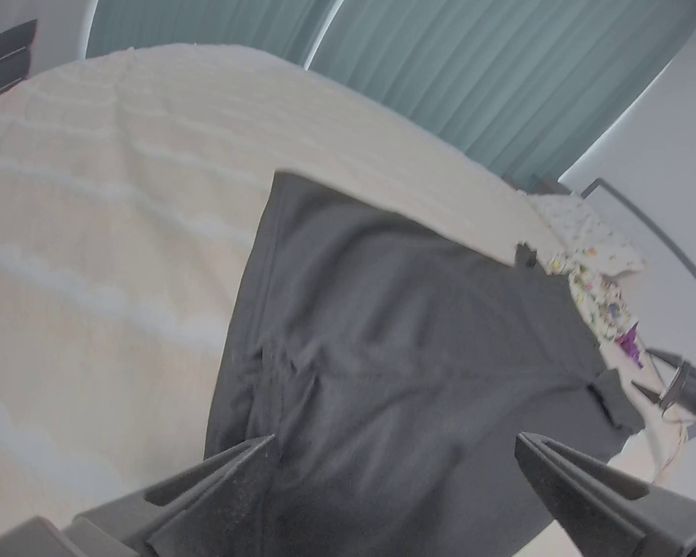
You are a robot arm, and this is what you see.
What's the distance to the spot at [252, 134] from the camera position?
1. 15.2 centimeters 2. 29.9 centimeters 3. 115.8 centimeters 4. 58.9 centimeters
2

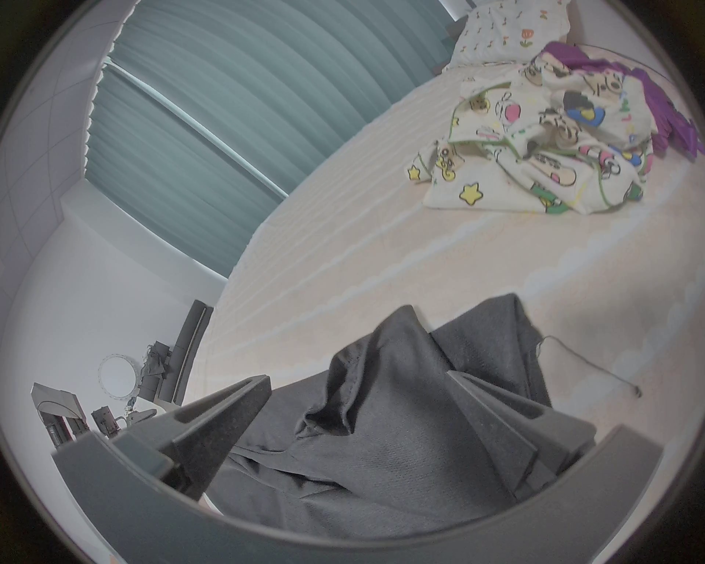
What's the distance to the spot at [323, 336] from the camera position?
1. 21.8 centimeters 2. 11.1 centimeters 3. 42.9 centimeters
1

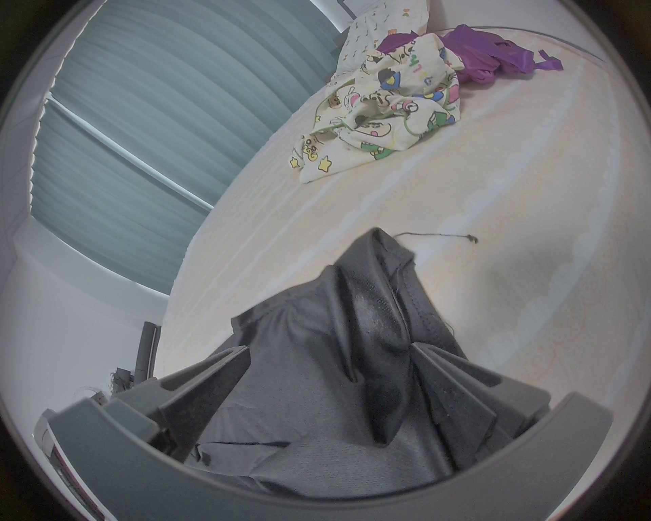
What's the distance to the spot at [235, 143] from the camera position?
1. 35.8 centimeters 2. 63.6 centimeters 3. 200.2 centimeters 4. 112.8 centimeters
4

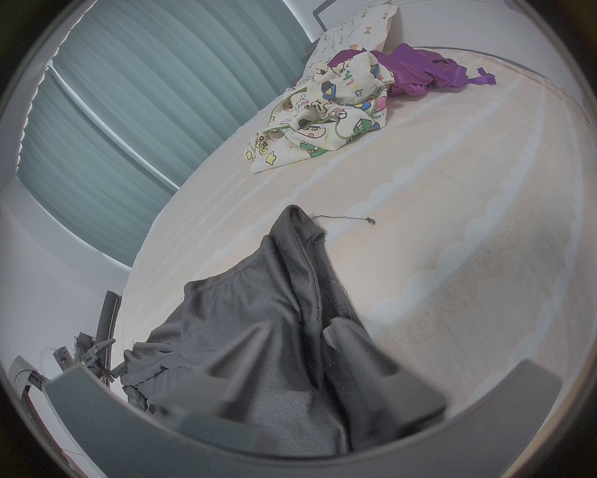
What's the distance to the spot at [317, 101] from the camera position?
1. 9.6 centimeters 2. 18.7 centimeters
2

